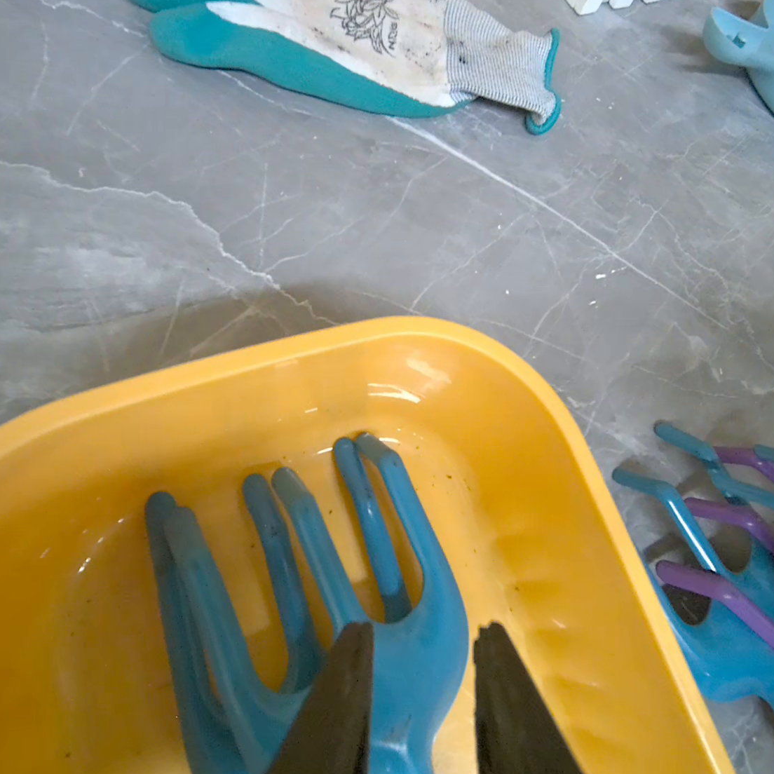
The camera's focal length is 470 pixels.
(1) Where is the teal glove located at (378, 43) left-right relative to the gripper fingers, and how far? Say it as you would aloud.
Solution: Two centimetres to the left
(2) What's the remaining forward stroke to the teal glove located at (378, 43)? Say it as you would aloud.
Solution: Twenty-two centimetres
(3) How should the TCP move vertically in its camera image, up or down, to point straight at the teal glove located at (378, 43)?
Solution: Up
